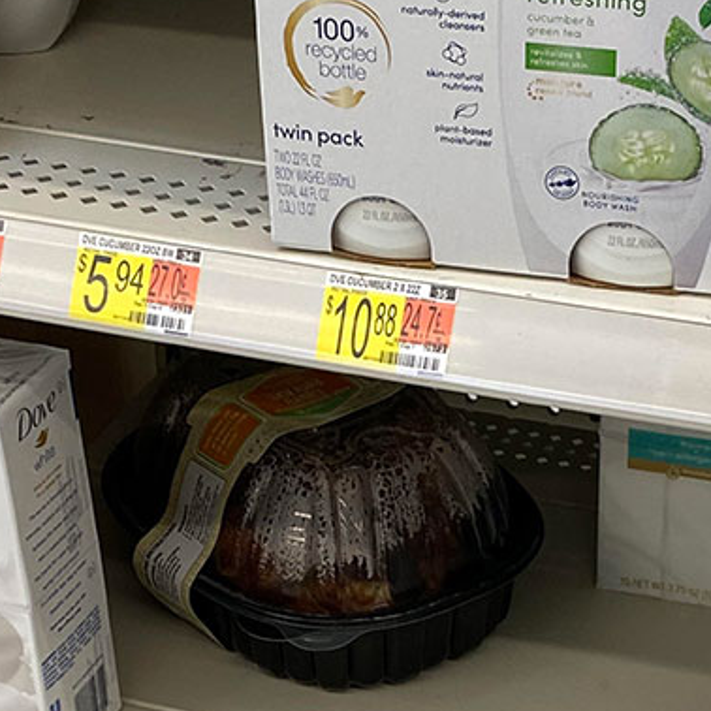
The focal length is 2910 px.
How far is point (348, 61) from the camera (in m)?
1.19
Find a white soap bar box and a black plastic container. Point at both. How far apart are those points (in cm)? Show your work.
White soap bar box: pixel (700, 518), depth ≈ 154.3 cm
Black plastic container: pixel (350, 634), depth ≈ 148.5 cm
Gap across the image ≈ 19.5 cm
Depth gap = 154.3 - 148.5 = 5.8 cm
Straight-line distance = sqrt(gap across the image^2 + depth gap^2) = sqrt(19.5^2 + 5.8^2) = 20.3 cm
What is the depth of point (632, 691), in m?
1.50
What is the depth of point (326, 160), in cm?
121.1
